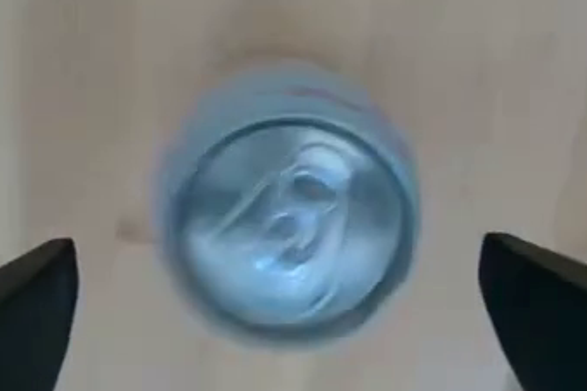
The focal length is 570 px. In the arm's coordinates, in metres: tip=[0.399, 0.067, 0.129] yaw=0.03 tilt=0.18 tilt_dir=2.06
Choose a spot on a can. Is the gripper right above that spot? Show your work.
Can: at (288, 215)
Where the gripper would land: (279, 247)
Offset right in the picture ≈ 0.001 m
Offset up in the picture ≈ 0.008 m
Picture right, in the arm's axes = (cos(yaw), sin(yaw)) = (cos(0.03), sin(0.03)) = (1.000, 0.030)
Picture up, in the arm's axes = (-sin(yaw), cos(yaw)) = (-0.030, 1.000)
Move = offset right × picture right + offset up × picture up = 0.001 × (1.000, 0.030) + 0.008 × (-0.030, 1.000) = (0.001, 0.008) m
Goal = tip + move = (0.399, 0.067) + (0.001, 0.008) = (0.400, 0.075) m
Length of the move = √(0.001² + 0.008²) = 0.008 m
Lined up (within 0.02 m)? 0.008 < 0.02, so yes
